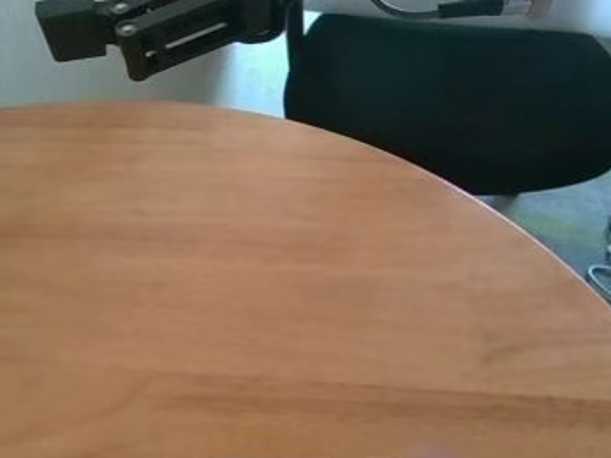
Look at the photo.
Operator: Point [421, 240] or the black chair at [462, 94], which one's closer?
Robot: Point [421, 240].
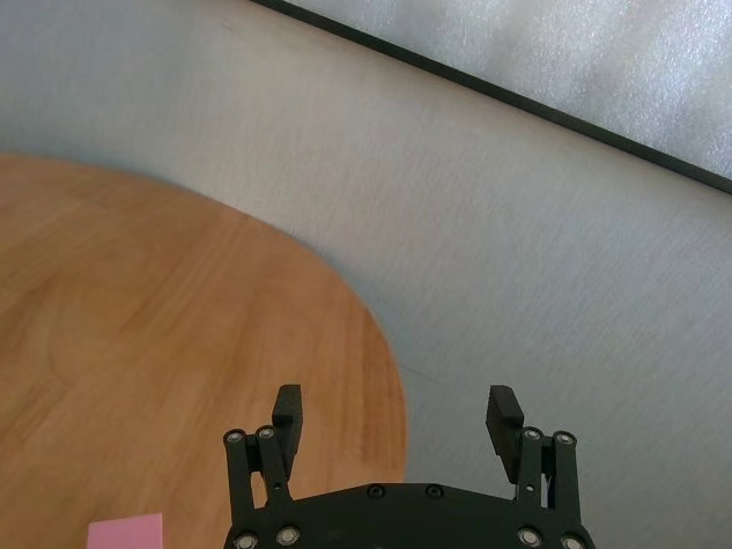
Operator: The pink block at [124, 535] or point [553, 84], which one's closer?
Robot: The pink block at [124, 535].
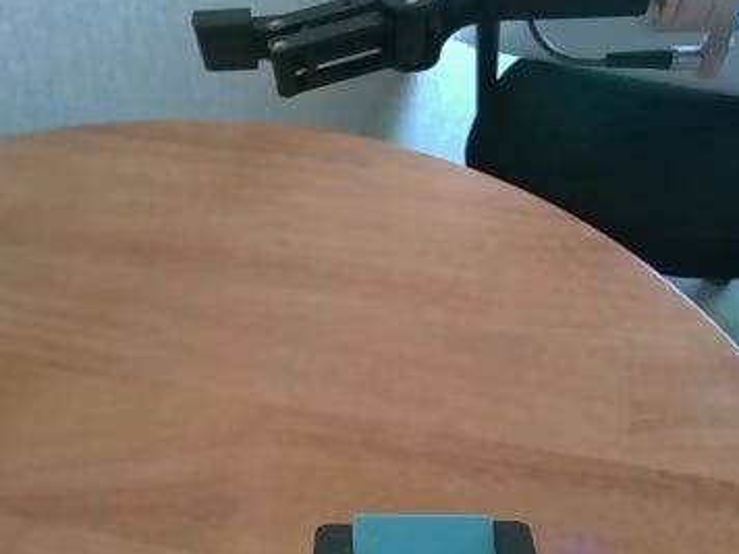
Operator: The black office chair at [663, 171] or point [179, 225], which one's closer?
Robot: Point [179, 225].
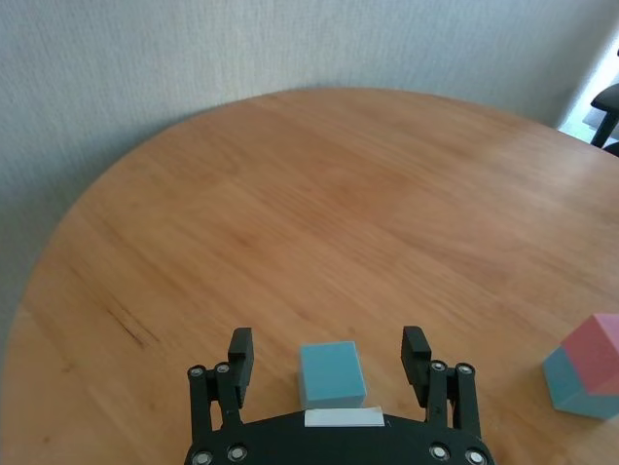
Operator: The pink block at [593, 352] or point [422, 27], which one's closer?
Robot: The pink block at [593, 352].
